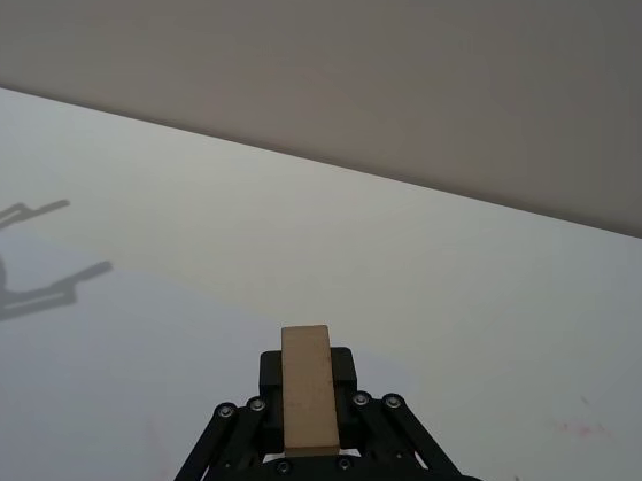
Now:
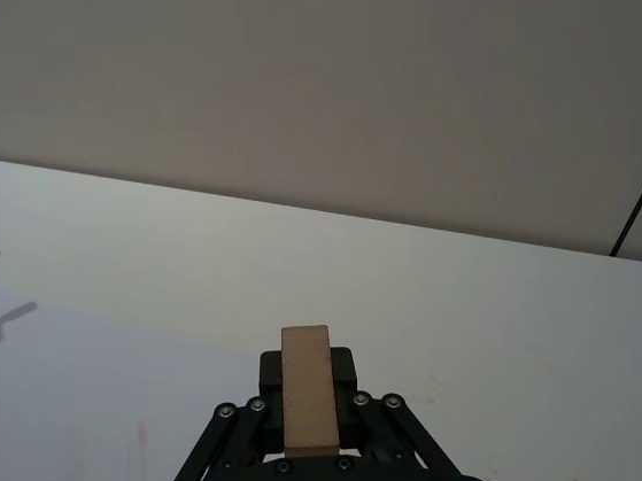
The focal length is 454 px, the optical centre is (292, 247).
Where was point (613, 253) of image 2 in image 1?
out of view
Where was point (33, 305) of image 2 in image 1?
[108, 264]
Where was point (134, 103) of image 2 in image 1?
[224, 45]
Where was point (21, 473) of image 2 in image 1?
[104, 464]
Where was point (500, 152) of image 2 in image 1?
out of view
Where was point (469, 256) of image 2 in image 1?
[606, 252]
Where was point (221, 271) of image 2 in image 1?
[316, 244]
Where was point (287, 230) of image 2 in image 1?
[388, 203]
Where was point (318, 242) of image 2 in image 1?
[426, 221]
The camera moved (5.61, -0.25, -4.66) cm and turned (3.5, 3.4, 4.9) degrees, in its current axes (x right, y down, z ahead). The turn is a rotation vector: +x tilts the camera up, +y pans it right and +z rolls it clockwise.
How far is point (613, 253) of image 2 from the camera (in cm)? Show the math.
Match in image 1: out of view, so can't triangulate
Depth ≈ 38.1 cm
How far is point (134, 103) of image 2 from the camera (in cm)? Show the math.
Match in image 1: (224, 45)
Lens distortion: small
Corrected for the turn = (224, 45) rotated by (-3.5, -3.4, -4.9) degrees = (183, 83)
Shift in x = 183 - 134 = 49 px
Pixels from centre = 183 - 292 = -109 px
Depth = (focal length * move right - pixels from centre * move ahead) / shift = (454 * 5.61 - (-109) * (-4.66)) / 49 = (2546.94 - 507.94) / 49 = 2039 / 49 = 41.6 cm
